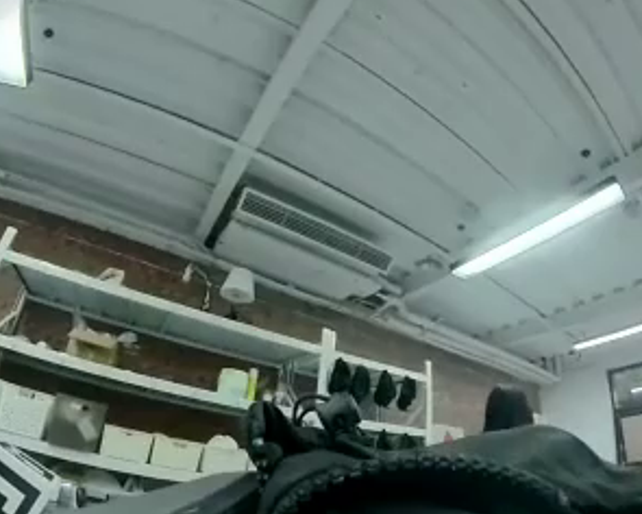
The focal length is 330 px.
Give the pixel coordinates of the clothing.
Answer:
(545, 486)

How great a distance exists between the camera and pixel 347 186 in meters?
2.335

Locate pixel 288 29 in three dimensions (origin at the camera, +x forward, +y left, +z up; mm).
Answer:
(1454, 131, 1096)

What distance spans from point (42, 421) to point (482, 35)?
8.976 ft

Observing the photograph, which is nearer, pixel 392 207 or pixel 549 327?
pixel 392 207

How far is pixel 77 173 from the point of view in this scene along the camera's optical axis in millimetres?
2214

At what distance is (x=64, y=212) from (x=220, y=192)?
1274 millimetres

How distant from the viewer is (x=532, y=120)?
1.748 metres

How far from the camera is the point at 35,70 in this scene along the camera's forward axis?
144.9 centimetres

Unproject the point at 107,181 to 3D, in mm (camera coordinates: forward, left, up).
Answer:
(2318, 1677, 650)

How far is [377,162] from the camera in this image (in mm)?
2131

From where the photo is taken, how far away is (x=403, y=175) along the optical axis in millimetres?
2211

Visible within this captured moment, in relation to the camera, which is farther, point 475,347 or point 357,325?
point 475,347

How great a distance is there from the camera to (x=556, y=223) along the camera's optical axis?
71.74 inches

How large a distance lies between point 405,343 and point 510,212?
5.903 feet

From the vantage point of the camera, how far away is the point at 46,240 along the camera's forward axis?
6.523ft

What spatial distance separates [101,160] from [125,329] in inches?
50.46

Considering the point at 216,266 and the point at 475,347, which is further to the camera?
the point at 475,347
